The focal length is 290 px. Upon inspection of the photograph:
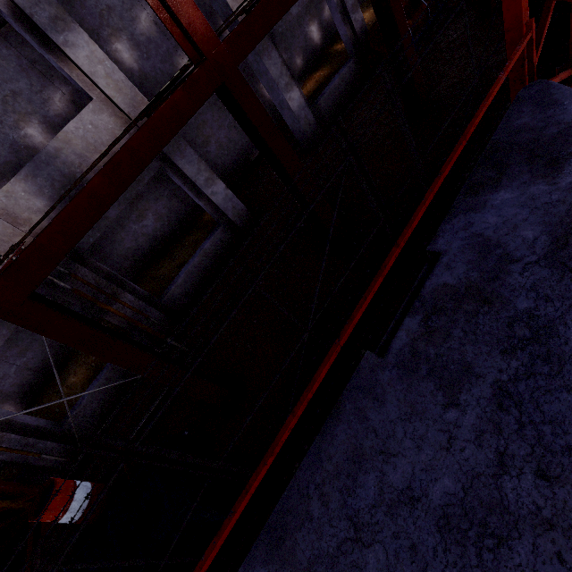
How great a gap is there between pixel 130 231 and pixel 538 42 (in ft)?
38.1

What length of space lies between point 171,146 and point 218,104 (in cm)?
588

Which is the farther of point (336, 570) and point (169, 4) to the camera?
point (169, 4)

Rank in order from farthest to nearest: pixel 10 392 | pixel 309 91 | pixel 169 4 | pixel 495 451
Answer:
pixel 309 91, pixel 10 392, pixel 169 4, pixel 495 451

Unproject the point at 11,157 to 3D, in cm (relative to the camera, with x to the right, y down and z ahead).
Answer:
(-814, -380, 847)

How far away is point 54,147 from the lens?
6.04 meters

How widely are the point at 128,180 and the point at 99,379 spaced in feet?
20.8

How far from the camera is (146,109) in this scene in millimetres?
4332

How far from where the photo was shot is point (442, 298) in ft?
5.94

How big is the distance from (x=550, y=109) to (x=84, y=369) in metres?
12.3

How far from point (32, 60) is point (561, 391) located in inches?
516

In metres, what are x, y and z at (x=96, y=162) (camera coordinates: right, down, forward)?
(-2.62, -1.72, 3.97)

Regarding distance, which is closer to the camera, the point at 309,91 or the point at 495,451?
the point at 495,451

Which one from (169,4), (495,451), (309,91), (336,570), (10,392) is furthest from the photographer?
(309,91)

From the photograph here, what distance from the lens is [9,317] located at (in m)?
3.17

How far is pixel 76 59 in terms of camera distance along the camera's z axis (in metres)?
5.84

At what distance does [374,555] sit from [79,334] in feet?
12.6

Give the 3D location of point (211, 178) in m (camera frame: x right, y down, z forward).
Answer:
(-2.10, -3.03, 8.04)

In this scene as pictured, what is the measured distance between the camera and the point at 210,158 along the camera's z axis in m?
12.0

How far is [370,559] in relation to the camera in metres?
1.32

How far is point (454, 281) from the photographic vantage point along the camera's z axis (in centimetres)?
183

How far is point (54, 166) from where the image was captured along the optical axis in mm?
6121

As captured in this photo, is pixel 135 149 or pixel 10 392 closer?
pixel 135 149
